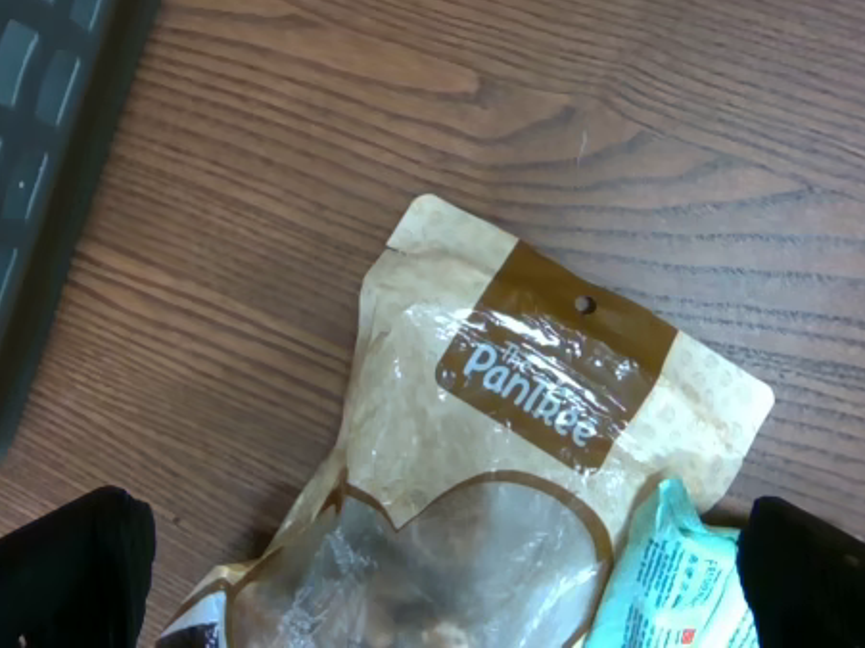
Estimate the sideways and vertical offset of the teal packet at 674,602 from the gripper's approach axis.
3.1 in right, 4.2 in down

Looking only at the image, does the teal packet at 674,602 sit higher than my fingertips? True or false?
false

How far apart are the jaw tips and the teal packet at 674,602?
around 5.9 in

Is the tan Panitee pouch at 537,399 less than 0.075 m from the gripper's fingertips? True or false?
false

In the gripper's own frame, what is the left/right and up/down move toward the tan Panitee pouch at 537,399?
1.4 in right, 2.2 in down

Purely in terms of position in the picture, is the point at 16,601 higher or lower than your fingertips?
lower

